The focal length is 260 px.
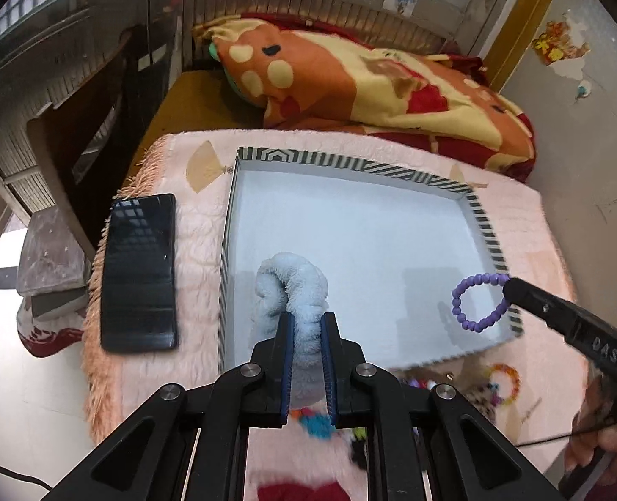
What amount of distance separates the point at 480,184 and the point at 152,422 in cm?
51.5

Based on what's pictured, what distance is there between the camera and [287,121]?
0.318m

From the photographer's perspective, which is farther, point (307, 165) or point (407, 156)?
point (407, 156)

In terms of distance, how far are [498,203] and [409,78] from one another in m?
0.279

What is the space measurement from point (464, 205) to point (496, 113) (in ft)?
0.801

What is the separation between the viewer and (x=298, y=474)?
155 mm

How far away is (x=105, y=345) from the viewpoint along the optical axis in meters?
0.162

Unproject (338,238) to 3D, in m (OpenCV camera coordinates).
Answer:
(0.031, -0.013, 0.271)

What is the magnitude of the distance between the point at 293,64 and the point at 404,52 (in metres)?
0.345

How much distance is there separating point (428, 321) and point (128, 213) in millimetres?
335

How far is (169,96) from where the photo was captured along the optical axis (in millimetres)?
365

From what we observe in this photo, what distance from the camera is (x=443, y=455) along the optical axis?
0.043m

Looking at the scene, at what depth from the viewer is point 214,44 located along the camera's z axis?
26.3cm

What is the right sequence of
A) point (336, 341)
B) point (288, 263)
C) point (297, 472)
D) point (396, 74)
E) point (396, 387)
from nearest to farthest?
point (396, 387)
point (336, 341)
point (288, 263)
point (297, 472)
point (396, 74)

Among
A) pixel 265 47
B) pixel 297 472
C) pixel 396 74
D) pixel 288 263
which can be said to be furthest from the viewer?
pixel 396 74

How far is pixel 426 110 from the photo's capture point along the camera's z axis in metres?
0.333

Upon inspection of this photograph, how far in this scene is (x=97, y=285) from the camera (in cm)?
18.7

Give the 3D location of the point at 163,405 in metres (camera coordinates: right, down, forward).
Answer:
(-0.040, 0.042, 0.054)

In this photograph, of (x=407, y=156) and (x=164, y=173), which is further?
(x=407, y=156)

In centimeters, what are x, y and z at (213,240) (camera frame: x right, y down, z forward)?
(-9.2, -1.0, 24.1)

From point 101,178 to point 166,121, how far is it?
14.8 centimetres

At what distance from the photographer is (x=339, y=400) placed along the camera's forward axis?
0.212 feet
